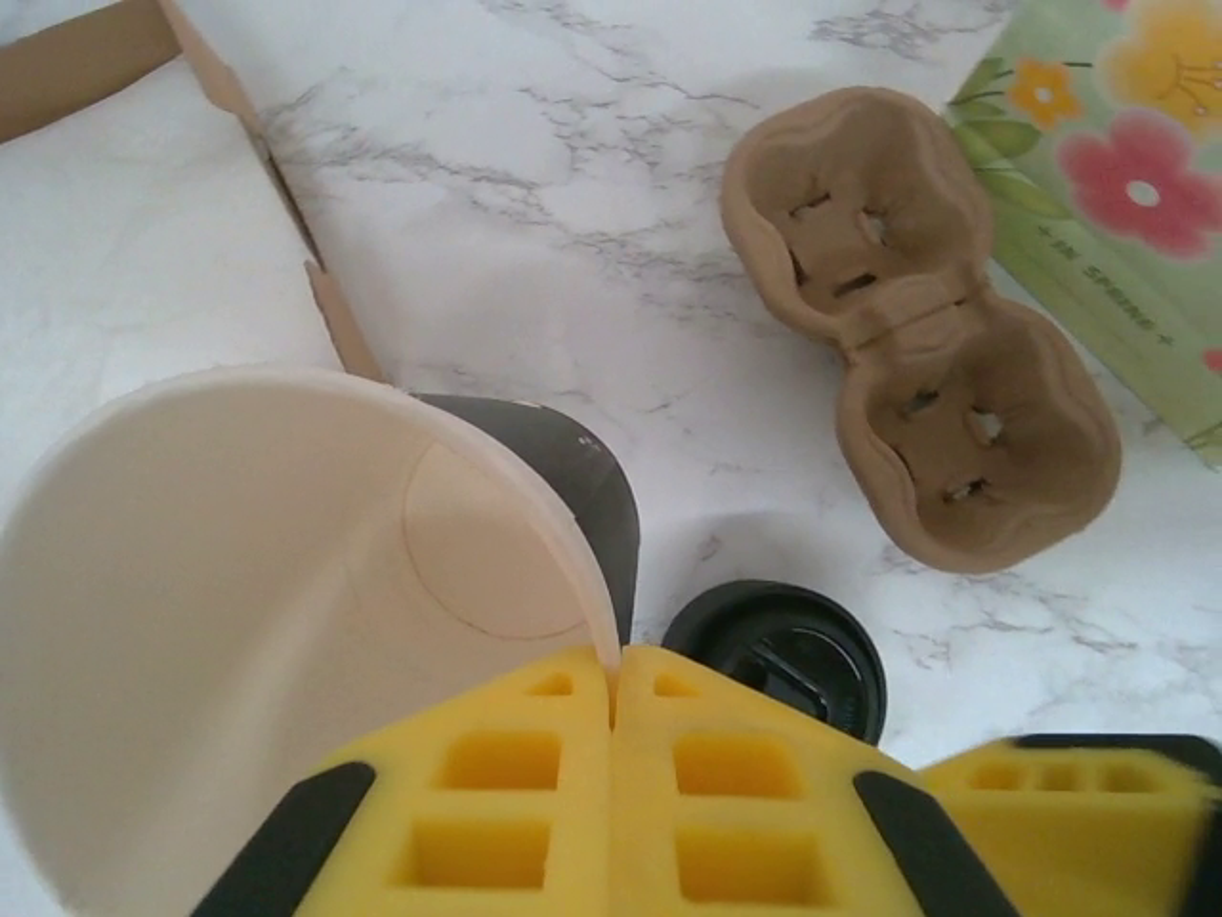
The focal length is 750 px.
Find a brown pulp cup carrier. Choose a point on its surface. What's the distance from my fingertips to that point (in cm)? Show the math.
Where the fingertips would meet: at (616, 688), depth ≈ 9.5 cm
Brown pulp cup carrier: at (974, 421), depth ≈ 34.6 cm
Forward = object depth - fingertip depth = 34.6 - 9.5 = 25.1 cm
Right of the fingertips ≈ 16.9 cm
Down from the fingertips ≈ -4.5 cm
Distance = sqrt(forward^2 + right^2 + down^2) = sqrt(25.1^2 + 16.9^2 + (-4.5)^2) = 30.6 cm
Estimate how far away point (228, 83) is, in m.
0.358
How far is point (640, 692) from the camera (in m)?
0.077
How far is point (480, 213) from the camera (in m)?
0.376
